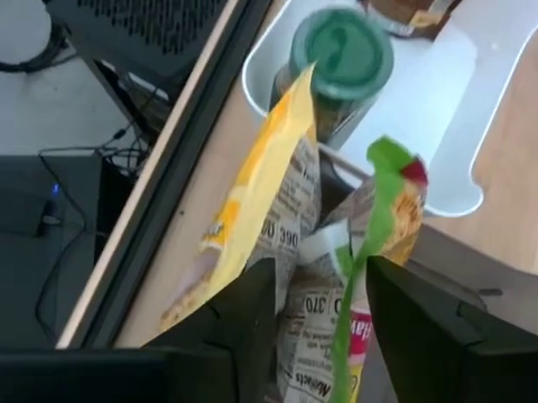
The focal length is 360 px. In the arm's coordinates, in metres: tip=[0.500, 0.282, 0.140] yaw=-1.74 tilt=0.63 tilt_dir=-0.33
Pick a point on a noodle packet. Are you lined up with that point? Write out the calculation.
Noodle packet: pixel (268, 216)
Spot straight below the gripper: (313, 271)
Gap right in the picture ≈ -0.016 m
Gap up in the picture ≈ 0.016 m
Picture right, in the arm's axes = (cos(yaw), sin(yaw)) = (cos(-1.74), sin(-1.74)) = (-0.168, -0.986)
Picture up, in the arm's axes = (-sin(yaw), cos(yaw)) = (0.986, -0.168)
Move = gap right × picture right + gap up × picture up = -0.016 × (-0.168, -0.986) + 0.016 × (0.986, -0.168) = (0.018, 0.013) m
Goal = tip + move = (0.500, 0.282) + (0.018, 0.013) = (0.518, 0.295) m
Distance to move = √(0.018² + 0.013²) = 0.022 m
Lined up (within 0.02 m)? 0.022 ≥ 0.02, so no
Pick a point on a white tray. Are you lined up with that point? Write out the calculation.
White tray: pixel (433, 111)
Spot straight below the gripper: (313, 271)
Gap right in the picture ≈ 0.116 m
Gap up in the picture ≈ 0.131 m
Picture right, in the arm's axes = (cos(yaw), sin(yaw)) = (cos(-1.74), sin(-1.74)) = (-0.168, -0.986)
Picture up, in the arm's axes = (-sin(yaw), cos(yaw)) = (0.986, -0.168)
Move = gap right × picture right + gap up × picture up = 0.116 × (-0.168, -0.986) + 0.131 × (0.986, -0.168) = (0.110, -0.136) m
Goal = tip + move = (0.500, 0.282) + (0.110, -0.136) = (0.610, 0.146) m
Distance to move = √(0.110² + (-0.136)²) = 0.175 m
Lined up (within 0.02 m)? 0.175 ≥ 0.02, so no
